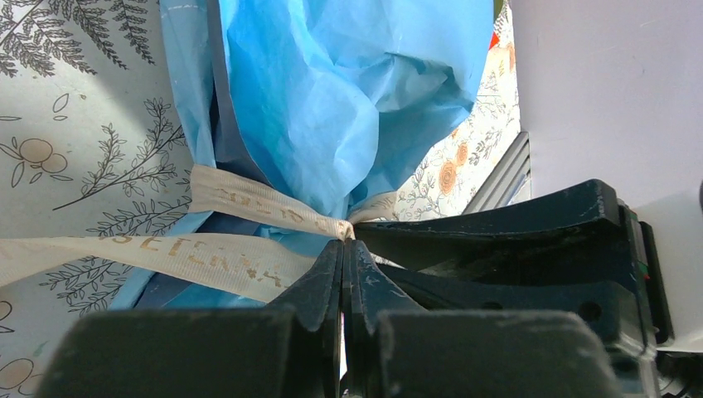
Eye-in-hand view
Prompt: How far is the surface at (422, 283) from where the picture was taken, in cm? A rough figure will do. Number only.
Response: 16

Prompt: Which of the surface at (542, 138) and the surface at (668, 320) is at the front, depth-wise?
Response: surface at (668, 320)

Prompt: Estimate the distance between the camera and the surface at (101, 199). In cm, please. A rough figure will do. Number only.
Response: 16

Prompt: Need the camera-distance difference: the surface at (589, 63) minus the surface at (344, 293). In cm, please. A rough figure will do. Number only.
Response: 39

Prompt: Find the distance between the surface at (589, 63) and the surface at (101, 199). In cm, please. A rough figure will do. Number only.
Response: 57

Prompt: Report the point-to-point distance between the surface at (542, 138) and the surface at (668, 320). In cm, please. A rough figure will do. Number only.
Response: 53

Prompt: What depth does the camera see the surface at (32, 324) at, in cm? A rough figure will do. Number only.
Response: 15

